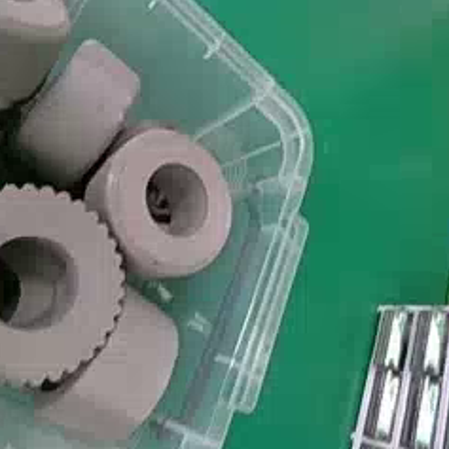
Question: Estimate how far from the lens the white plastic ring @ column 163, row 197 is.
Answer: 0.316m

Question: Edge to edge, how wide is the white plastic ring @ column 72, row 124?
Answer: 0.047m

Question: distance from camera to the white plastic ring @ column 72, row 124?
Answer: 0.250m

